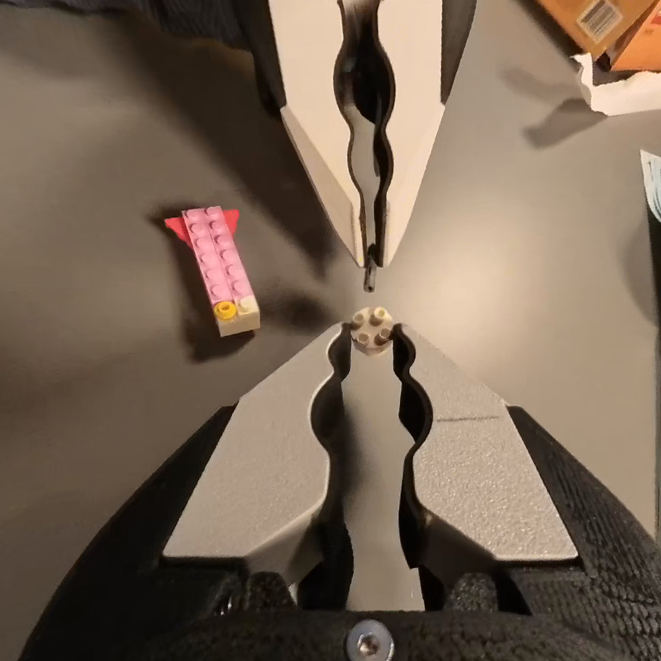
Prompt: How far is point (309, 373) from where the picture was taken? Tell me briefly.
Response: 108 mm.

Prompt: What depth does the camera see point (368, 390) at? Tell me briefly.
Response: That's 168 mm.

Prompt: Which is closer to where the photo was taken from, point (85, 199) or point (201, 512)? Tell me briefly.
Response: I'd say point (201, 512).

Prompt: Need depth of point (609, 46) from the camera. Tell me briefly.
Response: That's 319 mm.

